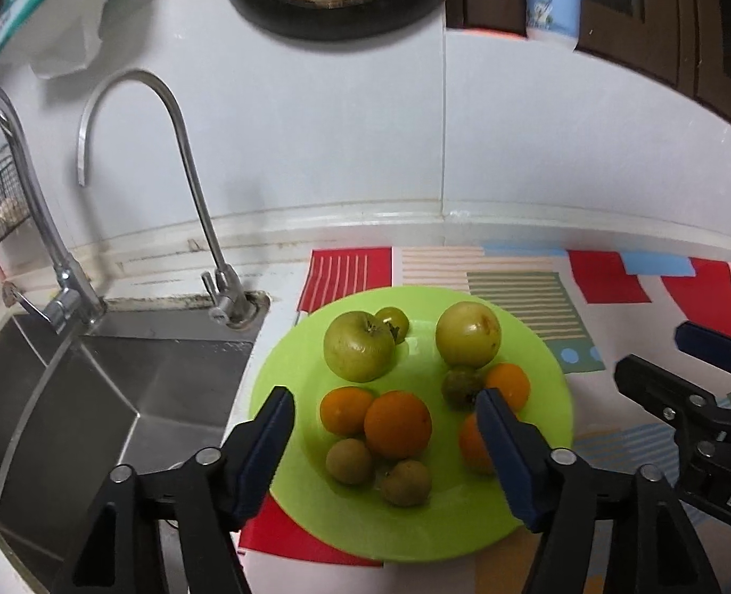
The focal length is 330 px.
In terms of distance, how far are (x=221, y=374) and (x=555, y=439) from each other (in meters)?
0.283

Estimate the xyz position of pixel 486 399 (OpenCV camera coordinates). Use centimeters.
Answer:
(3.9, 3.4, 9.8)

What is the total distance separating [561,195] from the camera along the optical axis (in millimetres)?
316

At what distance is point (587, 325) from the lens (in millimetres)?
258

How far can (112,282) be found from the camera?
403 mm

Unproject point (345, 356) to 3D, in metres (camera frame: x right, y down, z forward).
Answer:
(-0.013, 0.039, 0.210)

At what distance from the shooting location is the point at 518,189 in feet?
1.052

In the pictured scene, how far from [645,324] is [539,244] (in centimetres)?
15.6

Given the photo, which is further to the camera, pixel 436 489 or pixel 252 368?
pixel 252 368

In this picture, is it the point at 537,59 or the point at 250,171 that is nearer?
the point at 537,59

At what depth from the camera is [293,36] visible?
228mm

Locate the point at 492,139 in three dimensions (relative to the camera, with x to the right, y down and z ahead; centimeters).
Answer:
(12.7, -16.2, 28.8)

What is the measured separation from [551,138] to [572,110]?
0.043 m

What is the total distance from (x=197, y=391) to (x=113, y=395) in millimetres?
119

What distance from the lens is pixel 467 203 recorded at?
33.9 centimetres

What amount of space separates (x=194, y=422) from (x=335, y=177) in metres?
0.277

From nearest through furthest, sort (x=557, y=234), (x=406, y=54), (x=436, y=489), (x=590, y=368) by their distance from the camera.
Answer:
(x=436, y=489) < (x=590, y=368) < (x=406, y=54) < (x=557, y=234)

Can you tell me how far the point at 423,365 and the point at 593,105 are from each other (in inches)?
12.78

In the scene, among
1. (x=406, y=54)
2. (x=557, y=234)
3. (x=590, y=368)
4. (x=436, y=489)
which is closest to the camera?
(x=436, y=489)

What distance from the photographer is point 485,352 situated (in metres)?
0.207

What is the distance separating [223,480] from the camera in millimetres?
68

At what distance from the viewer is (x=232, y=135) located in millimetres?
301
